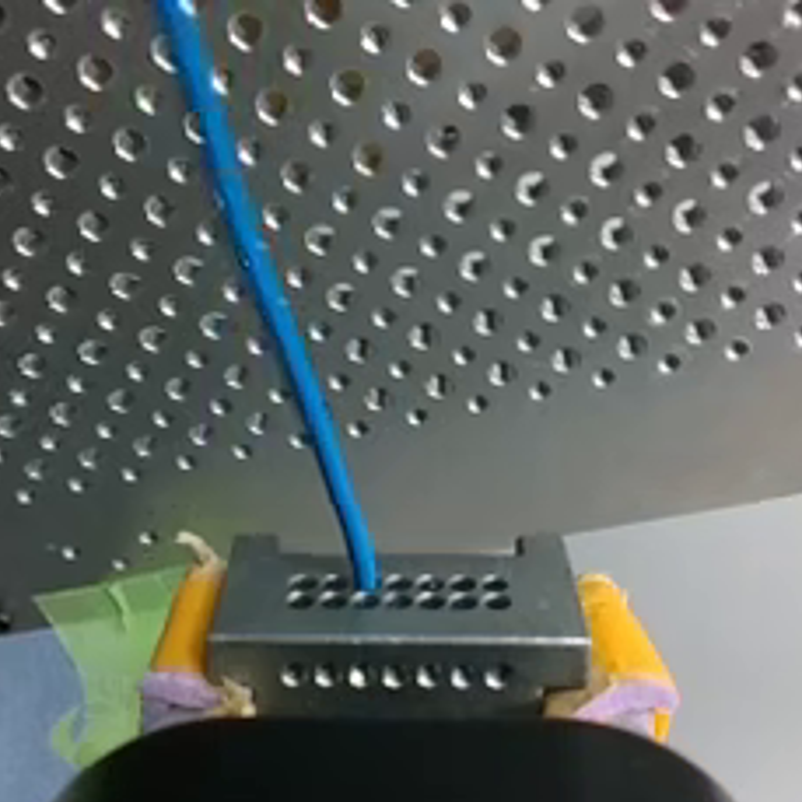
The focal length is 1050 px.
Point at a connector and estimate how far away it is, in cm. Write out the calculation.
Location: (393, 614)
Edges: (211, 626), (586, 626)
Size in pixels = 586 − 211 = 375 px
Real size ≈ 3.7 cm
Depth = focal length × real size ÷ size in pixels = 1050 × 3.7 ÷ 375 = 10.4 cm
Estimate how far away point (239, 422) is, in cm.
33.2
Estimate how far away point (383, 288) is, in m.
0.298
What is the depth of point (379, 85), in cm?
25.9
